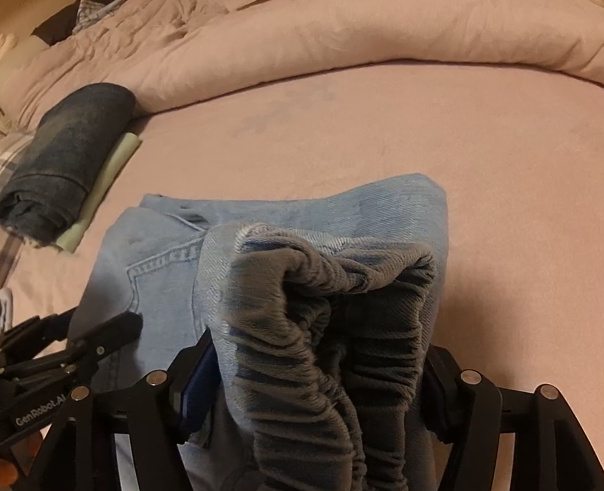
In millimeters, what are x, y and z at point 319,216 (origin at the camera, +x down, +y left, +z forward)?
(-14, -9, 144)

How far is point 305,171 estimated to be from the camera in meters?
0.20

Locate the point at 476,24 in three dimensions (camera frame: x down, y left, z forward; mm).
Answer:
(-208, -159, 174)

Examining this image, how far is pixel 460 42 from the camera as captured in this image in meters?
0.19

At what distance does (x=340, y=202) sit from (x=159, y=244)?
112 mm

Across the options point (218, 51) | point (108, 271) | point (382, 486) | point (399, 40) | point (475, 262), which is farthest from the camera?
point (218, 51)

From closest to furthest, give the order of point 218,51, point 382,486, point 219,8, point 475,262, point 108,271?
point 382,486, point 475,262, point 108,271, point 218,51, point 219,8

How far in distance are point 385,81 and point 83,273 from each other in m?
0.35

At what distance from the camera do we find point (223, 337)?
0.07 m

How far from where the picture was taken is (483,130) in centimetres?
16.8

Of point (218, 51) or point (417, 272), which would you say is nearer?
point (417, 272)

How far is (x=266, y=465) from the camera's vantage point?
0.06m

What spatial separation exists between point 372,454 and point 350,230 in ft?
0.30

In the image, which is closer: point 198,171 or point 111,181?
point 198,171

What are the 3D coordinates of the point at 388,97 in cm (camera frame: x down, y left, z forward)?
(-12.5, -7.1, 21.5)

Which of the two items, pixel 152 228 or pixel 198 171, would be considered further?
pixel 198 171

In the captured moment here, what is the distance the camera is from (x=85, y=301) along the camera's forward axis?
16.6cm

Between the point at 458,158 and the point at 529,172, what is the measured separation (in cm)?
5.0

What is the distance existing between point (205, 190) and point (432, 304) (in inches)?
7.73

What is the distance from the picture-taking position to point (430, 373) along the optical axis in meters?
0.08

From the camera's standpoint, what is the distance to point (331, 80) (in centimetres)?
25.5

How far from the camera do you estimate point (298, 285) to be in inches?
2.89

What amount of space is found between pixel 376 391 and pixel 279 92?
28.3cm
